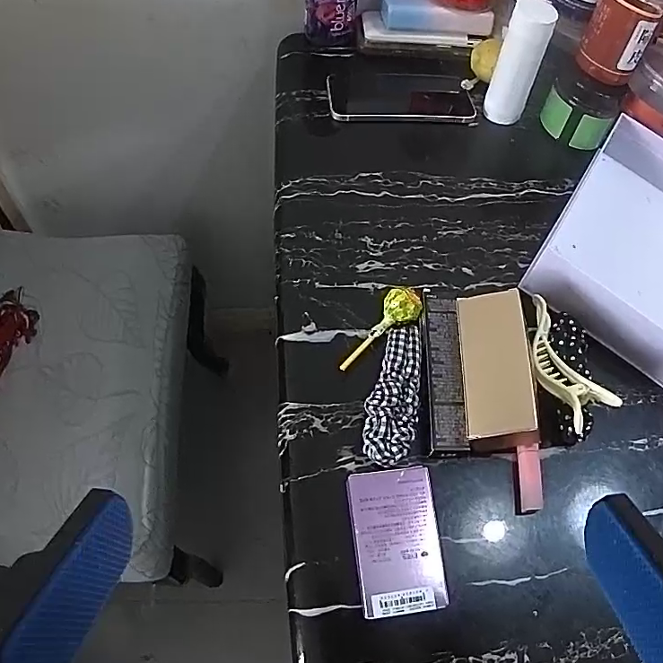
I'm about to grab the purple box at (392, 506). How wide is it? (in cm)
5.0 cm

